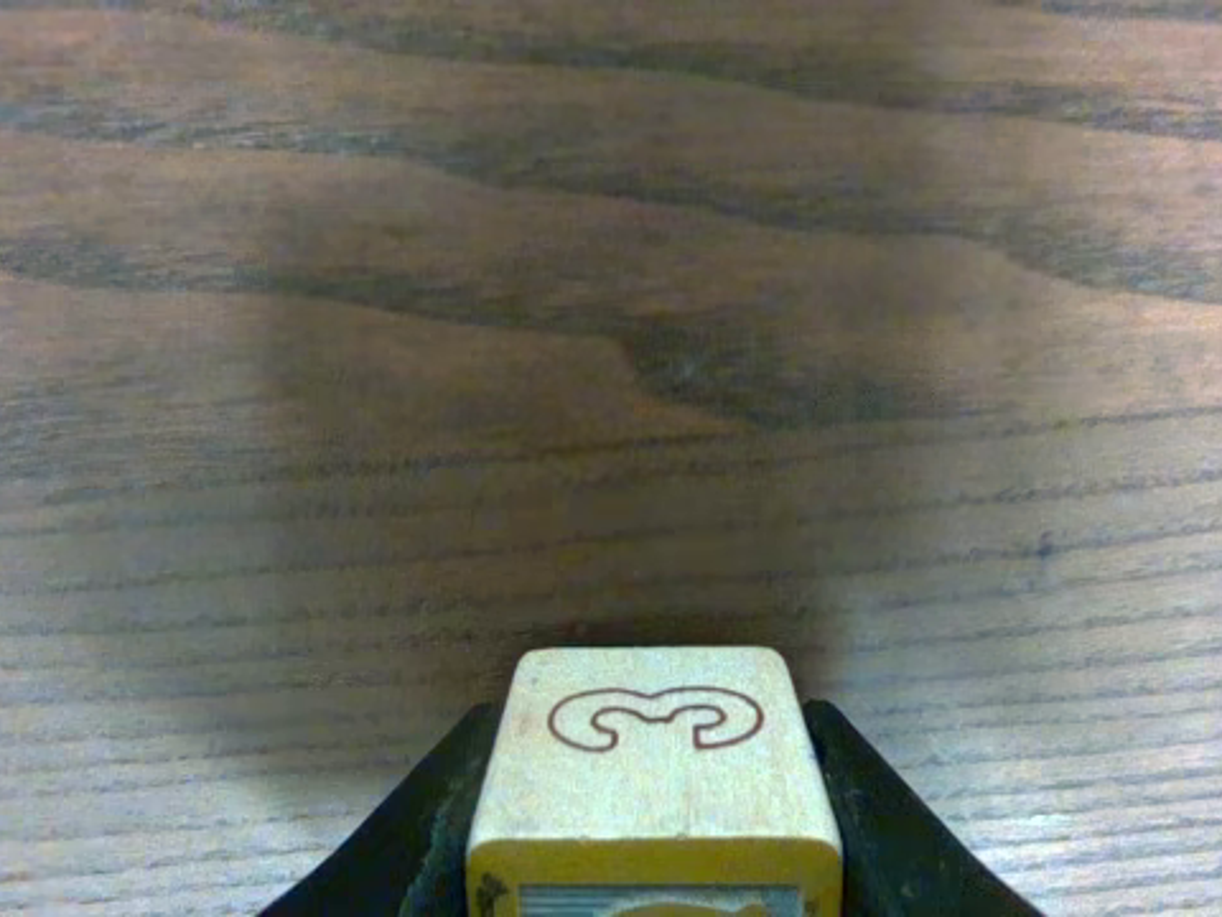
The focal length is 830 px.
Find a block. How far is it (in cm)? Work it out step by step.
Pixel: (653, 811)
Endpoints: (484, 781), (821, 781)
Size in the image = 821 - 484 = 337 px
Actual size ~ 2.9 cm
Distance = focal length * actual size / size in the image = 830 * 2.9 / 337 = 7.1 cm
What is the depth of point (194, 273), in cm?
8.6
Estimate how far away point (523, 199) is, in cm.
8.7
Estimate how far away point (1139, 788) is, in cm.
10.6
